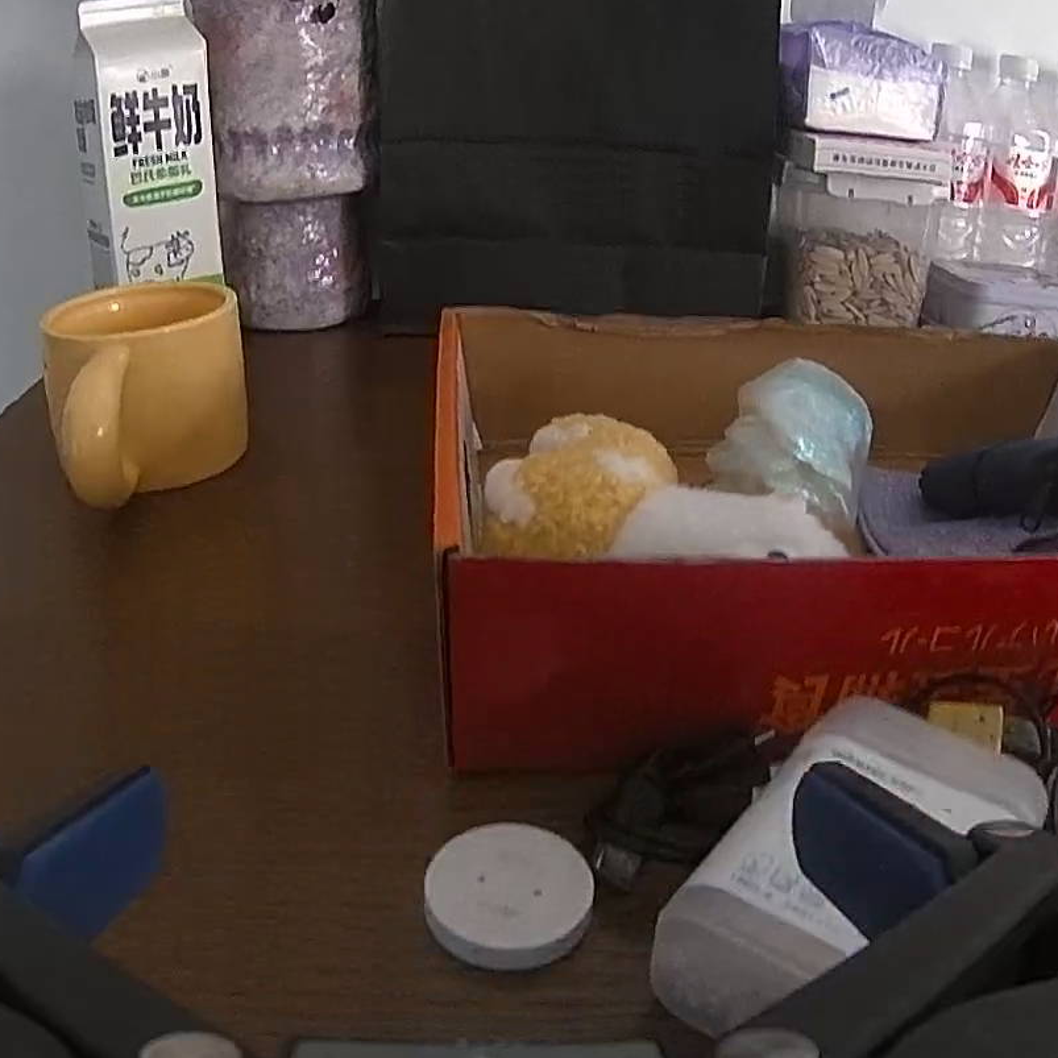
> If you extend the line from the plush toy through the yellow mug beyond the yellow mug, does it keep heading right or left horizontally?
left
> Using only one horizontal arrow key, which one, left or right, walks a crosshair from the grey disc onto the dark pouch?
right
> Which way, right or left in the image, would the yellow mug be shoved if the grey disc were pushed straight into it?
left
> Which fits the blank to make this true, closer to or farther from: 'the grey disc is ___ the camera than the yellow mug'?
closer to
